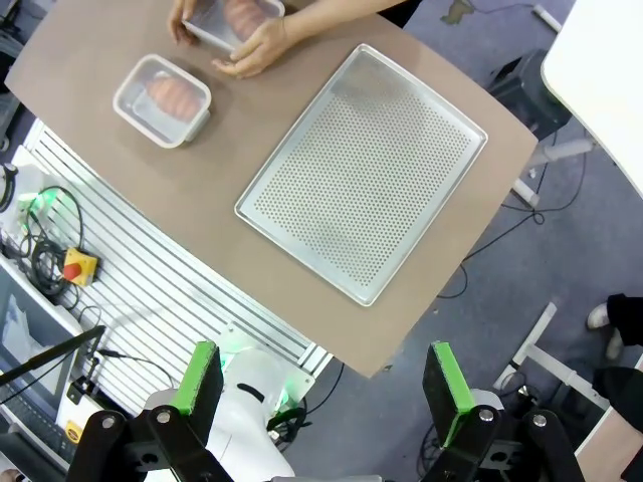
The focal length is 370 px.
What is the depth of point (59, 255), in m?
0.787
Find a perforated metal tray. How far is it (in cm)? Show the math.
Pixel: (362, 170)
Endpoints: (294, 123), (431, 222)
Size in pixels = √((431 − 294)² + (222 − 123)²) = 169 px
Real size ≈ 30.9 cm
Distance from the camera = focal length × real size / size in pixels = 370 × 30.9 / 169 = 67.7 cm
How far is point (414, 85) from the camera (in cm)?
63.3
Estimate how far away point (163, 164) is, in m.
0.649
